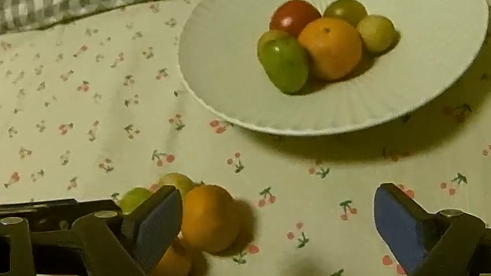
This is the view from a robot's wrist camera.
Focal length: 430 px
Which side of the orange at x=331, y=43 is the midpoint between the fruit at x=209, y=210 and the orange at x=331, y=43, left or right?
Answer:
Left
Suppose the frame gets spun around a half turn. Would the fruit at x=209, y=210 then be to the right or left of the orange at x=331, y=43?
Answer:
Right
